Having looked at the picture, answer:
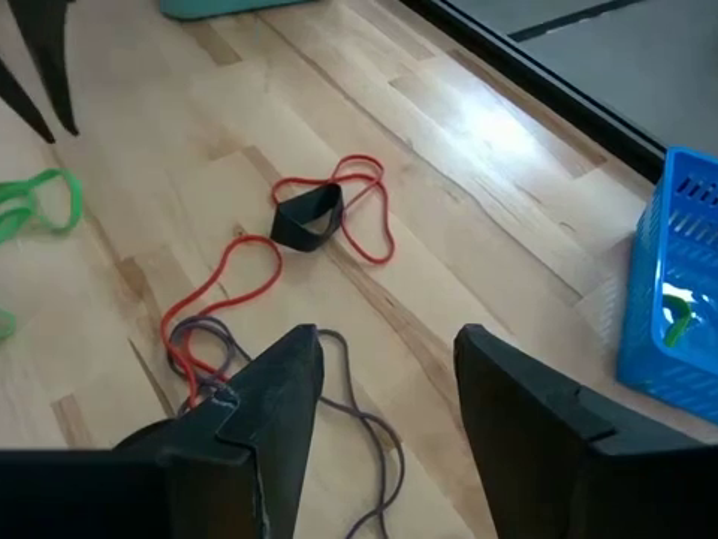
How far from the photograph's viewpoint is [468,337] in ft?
0.321

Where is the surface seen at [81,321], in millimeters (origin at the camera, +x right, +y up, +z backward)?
(-149, -28, -257)

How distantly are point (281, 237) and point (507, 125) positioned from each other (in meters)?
0.210

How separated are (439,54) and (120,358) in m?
0.359

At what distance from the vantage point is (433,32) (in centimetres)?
45.5

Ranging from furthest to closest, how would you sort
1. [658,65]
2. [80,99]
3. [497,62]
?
[658,65]
[497,62]
[80,99]

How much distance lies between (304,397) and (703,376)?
21.0 cm

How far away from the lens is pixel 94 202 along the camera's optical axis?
303 mm

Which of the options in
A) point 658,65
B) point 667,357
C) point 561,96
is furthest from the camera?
point 658,65

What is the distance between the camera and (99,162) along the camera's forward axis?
324 millimetres

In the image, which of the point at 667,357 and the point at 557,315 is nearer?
the point at 667,357

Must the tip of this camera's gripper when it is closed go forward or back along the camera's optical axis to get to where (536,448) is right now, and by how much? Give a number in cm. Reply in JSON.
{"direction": "back", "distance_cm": 3.8}

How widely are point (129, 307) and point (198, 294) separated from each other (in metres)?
0.037

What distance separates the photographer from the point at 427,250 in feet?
1.004

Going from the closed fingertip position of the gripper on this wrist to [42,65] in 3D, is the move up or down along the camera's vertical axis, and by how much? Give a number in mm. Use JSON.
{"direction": "up", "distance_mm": 118}

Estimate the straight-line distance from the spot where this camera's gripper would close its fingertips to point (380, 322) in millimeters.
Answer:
164

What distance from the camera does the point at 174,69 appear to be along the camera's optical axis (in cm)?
39.0

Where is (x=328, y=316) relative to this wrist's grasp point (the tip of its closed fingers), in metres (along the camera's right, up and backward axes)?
(-0.026, -0.009, -0.163)

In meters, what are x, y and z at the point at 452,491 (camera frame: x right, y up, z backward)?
(0.043, -0.102, -0.226)

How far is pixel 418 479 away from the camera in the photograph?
0.227 m

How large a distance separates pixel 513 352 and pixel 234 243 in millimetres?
231

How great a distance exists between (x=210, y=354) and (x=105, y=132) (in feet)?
0.642

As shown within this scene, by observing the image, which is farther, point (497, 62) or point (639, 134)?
point (497, 62)

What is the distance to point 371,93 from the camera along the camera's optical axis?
39.2cm

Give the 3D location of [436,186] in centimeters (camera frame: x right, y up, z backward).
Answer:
(5.3, 5.8, -33.9)

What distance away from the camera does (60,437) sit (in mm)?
223

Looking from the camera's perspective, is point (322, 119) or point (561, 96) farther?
point (561, 96)
